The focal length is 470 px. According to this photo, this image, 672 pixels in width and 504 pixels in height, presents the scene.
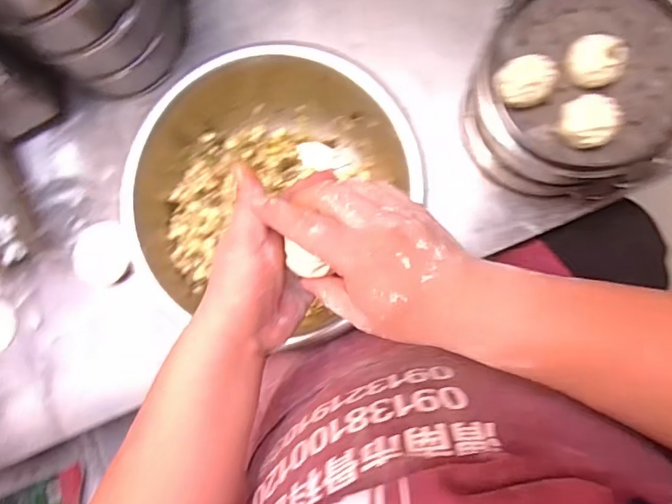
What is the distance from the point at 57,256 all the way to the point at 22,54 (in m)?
0.256

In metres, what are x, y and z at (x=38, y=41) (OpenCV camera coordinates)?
(-0.327, -0.230, 0.499)

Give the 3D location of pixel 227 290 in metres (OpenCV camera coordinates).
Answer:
(-0.069, 0.024, 0.295)

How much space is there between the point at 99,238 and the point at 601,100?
58.9 cm

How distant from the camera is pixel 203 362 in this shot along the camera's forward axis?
29.5 cm

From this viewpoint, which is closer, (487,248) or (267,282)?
(267,282)

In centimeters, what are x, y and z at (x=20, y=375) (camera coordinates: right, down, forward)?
(-43.8, 17.2, 63.0)

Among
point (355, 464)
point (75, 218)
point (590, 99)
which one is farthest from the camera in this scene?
point (75, 218)

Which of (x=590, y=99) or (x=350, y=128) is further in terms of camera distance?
(x=350, y=128)

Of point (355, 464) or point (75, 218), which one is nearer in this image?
point (355, 464)

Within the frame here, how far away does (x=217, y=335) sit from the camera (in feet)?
0.973

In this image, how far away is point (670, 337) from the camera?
0.257 m

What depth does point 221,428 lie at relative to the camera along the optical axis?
29.8 cm

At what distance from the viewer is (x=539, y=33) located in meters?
0.467

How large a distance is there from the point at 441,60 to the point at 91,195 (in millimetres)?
489

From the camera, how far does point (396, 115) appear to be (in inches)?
18.61

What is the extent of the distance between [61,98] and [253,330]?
525mm

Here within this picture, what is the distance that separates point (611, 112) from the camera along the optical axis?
41.2 centimetres

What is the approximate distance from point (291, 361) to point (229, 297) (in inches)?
8.55

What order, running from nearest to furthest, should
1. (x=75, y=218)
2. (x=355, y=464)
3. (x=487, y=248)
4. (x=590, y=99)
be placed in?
(x=355, y=464)
(x=590, y=99)
(x=487, y=248)
(x=75, y=218)

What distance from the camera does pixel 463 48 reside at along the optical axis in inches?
22.42

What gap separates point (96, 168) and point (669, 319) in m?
0.636

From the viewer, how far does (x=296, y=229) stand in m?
0.276
